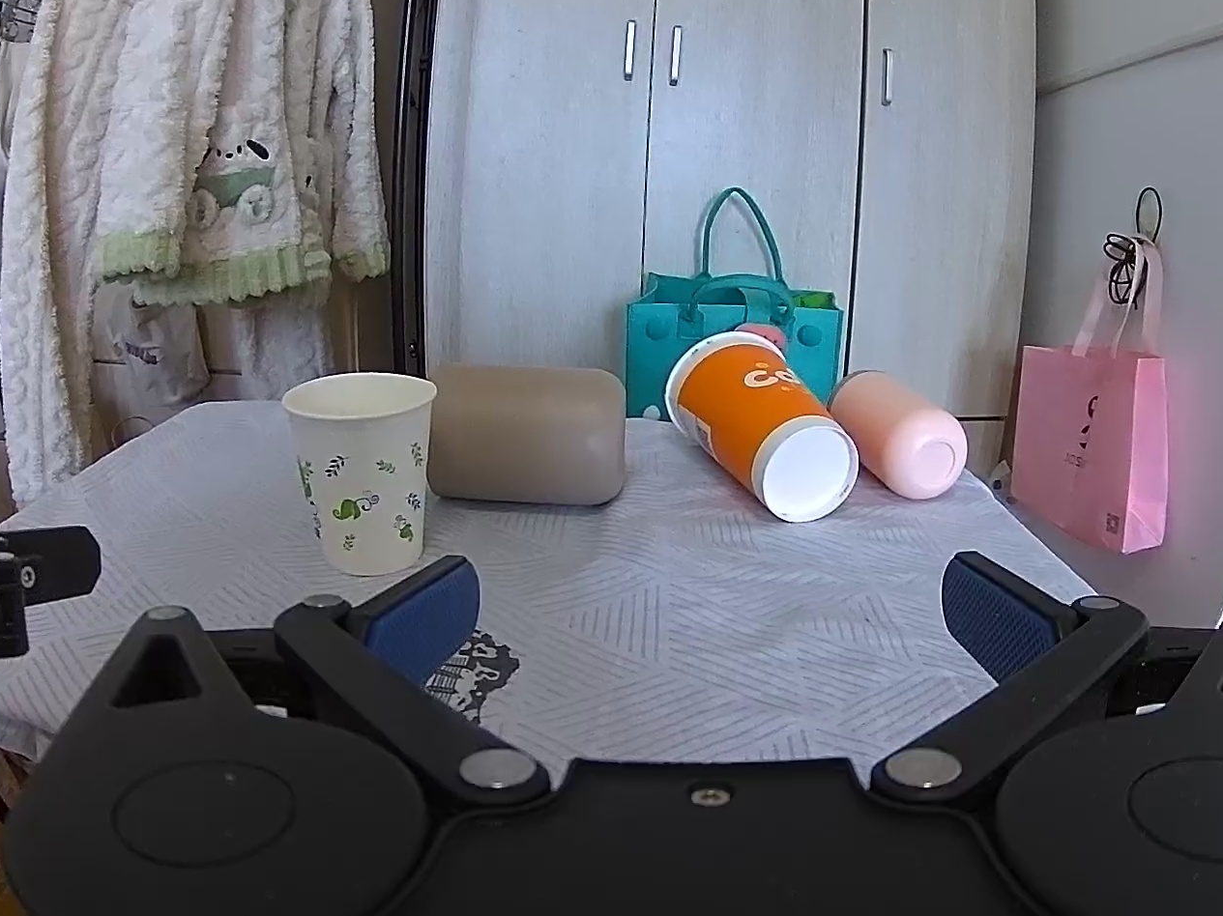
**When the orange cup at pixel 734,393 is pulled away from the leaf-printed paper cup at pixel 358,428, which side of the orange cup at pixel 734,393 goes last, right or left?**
left

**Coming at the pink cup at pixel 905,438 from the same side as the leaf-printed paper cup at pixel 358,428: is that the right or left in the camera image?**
left

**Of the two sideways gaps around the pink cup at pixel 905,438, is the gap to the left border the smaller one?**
no

